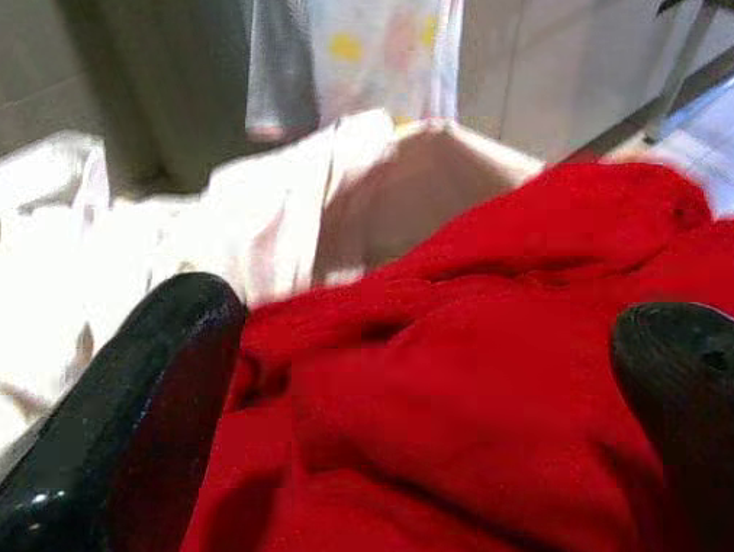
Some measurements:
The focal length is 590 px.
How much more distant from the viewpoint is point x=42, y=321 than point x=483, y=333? 2.9 inches, approximately.
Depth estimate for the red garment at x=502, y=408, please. The depth is 5.2 inches.
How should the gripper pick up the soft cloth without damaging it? Pinch a fold gently and lift slowly.
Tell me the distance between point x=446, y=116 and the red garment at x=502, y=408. It's about 14.4 inches.
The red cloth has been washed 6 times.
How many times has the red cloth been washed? The red cloth has been washed 6 times.
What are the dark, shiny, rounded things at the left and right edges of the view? They are the black fingers of the gripper.
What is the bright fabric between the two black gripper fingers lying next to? The red fabric is next to a pile of white and cream cloth.
